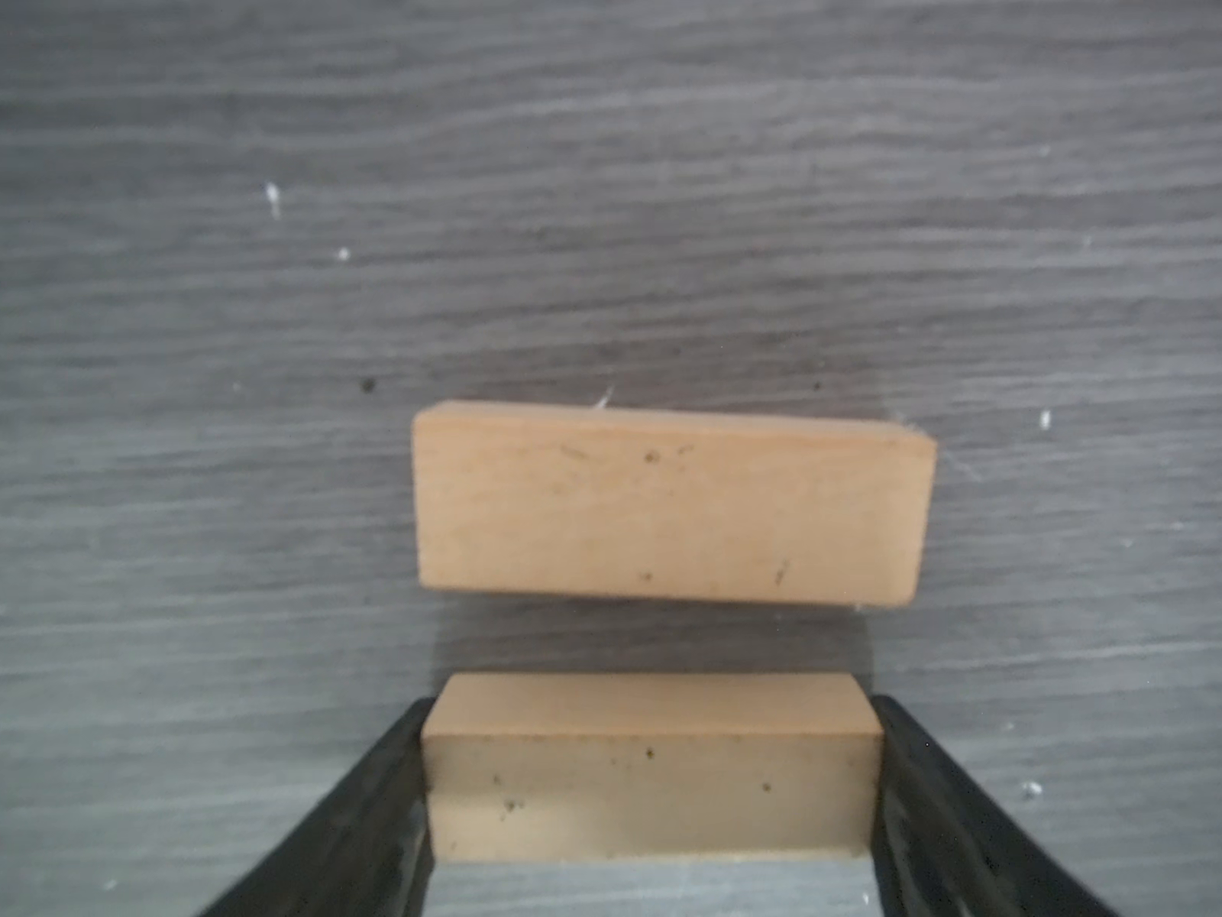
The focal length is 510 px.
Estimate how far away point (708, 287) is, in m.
0.083
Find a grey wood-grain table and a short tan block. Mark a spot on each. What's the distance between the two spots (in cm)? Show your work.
Grey wood-grain table: at (214, 318), depth ≈ 8.3 cm
Short tan block: at (651, 766), depth ≈ 7.8 cm
Gap in the image plane ≈ 9.6 cm
Depth gap = 8.3 - 7.8 = 0.5 cm
Total distance = sqrt(gap in the image plane^2 + depth gap^2) = sqrt(9.6^2 + 0.5^2) = 9.6 cm
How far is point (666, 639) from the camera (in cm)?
9.4
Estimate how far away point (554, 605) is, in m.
0.093
